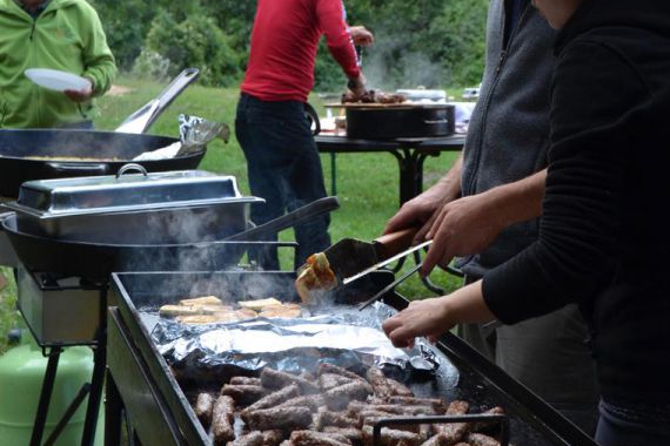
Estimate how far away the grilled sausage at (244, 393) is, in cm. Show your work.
Edges: (221, 392), (267, 392)
Real span ≈ 8.3 cm
Span in the image = 267 - 221 = 46 px
Focal length ≈ 1010 px
Depth = focal length × real span / span in the image = 1010 × 8.3 / 46 = 182.2 cm
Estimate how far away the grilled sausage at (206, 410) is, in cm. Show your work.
Edges: (211, 394), (205, 428)
Real span ≈ 6.1 cm
Span in the image = √((211 - 205)² + (428 - 394)²) = 35 px
Depth = focal length × real span / span in the image = 1010 × 6.1 / 35 = 176.0 cm
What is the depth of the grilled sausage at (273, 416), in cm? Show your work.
Edges: (242, 414), (312, 420)
Real span ≈ 11.8 cm
Span in the image = √((312 - 242)² + (420 - 414)²) = 70 px
Depth = focal length × real span / span in the image = 1010 × 11.8 / 70 = 170.3 cm
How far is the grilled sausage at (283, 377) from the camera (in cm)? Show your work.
Edges: (259, 374), (301, 384)
Real span ≈ 8.2 cm
Span in the image = √((301 - 259)² + (384 - 374)²) = 43 px
Depth = focal length × real span / span in the image = 1010 × 8.2 / 43 = 192.6 cm
